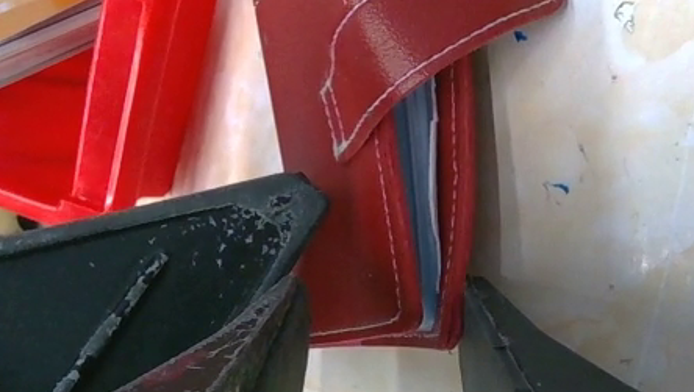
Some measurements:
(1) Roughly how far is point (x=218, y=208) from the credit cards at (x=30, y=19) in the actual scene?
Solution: 205 mm
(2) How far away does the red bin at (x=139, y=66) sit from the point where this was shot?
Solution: 256 mm
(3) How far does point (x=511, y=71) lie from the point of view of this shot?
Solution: 144 mm
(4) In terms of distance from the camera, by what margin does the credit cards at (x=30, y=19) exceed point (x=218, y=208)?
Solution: 155 mm
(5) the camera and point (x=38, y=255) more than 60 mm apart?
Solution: Yes
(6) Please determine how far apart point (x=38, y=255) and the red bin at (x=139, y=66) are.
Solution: 132 mm
